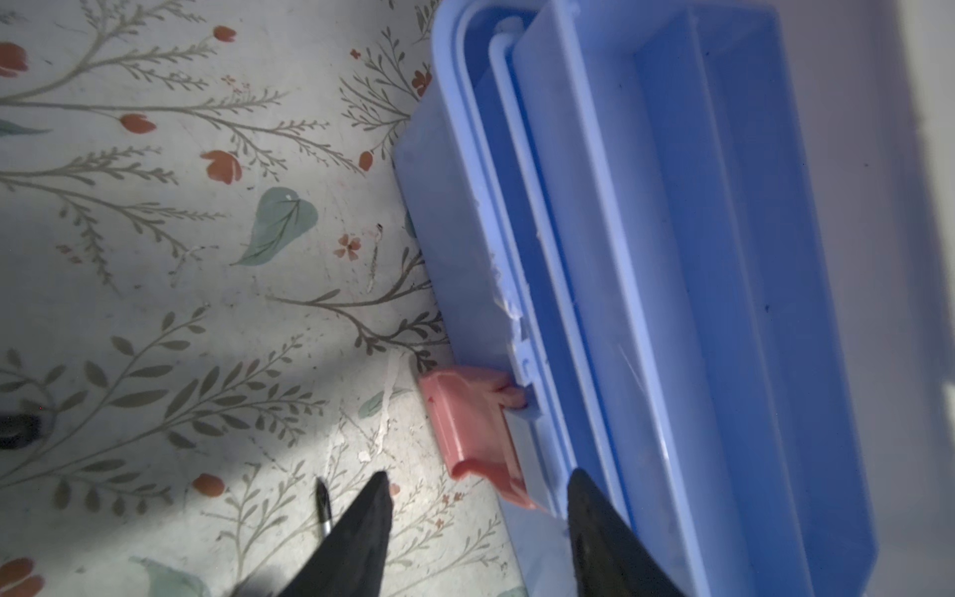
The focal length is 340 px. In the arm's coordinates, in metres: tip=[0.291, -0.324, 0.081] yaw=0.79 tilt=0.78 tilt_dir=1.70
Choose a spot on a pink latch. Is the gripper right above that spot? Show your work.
Pink latch: at (479, 448)
Spot straight below the gripper: (397, 437)
Offset right in the picture: about 0.020 m
Offset up in the picture: about 0.001 m
Picture right, in the arm's axes = (cos(yaw), sin(yaw)) = (cos(0.79), sin(0.79)) = (0.704, 0.710)
Picture up, in the arm's axes = (-sin(yaw), cos(yaw)) = (-0.710, 0.704)
Move = offset right * picture right + offset up * picture up = 0.020 * (0.704, 0.710) + 0.001 * (-0.710, 0.704) = (0.013, 0.015) m
Goal = tip + move = (0.291, -0.324) + (0.013, 0.015) = (0.304, -0.309) m
Length of the move = sqrt(0.013^2 + 0.015^2) = 0.01985 m
Lined up (within 0.02 m)? 0.01985 < 0.02, so yes
